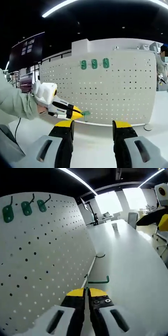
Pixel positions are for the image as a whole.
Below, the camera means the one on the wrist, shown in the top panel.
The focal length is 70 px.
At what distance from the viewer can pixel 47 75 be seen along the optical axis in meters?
0.450

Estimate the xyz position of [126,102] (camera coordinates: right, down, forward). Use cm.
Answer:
(18.9, 8.2, 28.3)

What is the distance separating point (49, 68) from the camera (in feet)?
1.416

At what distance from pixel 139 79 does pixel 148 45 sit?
2777 millimetres

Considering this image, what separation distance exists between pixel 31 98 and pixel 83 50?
9.321 feet

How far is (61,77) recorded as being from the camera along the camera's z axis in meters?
0.399

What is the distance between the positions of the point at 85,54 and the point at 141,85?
0.952 ft

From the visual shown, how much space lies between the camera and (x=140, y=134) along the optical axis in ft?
0.654

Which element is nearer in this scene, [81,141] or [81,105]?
[81,141]

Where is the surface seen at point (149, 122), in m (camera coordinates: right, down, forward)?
(0.344, 0.207, 0.239)

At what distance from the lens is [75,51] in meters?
2.829

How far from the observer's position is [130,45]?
2.107m

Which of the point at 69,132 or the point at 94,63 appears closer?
the point at 69,132

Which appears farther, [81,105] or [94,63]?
[81,105]

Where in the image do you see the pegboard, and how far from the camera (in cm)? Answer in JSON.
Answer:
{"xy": [116, 91], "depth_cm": 29.8}

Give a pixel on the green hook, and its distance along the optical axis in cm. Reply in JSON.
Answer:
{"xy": [85, 113], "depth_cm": 25.6}

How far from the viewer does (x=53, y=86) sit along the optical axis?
0.219 metres

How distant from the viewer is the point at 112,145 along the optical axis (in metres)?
0.194

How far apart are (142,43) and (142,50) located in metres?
0.675
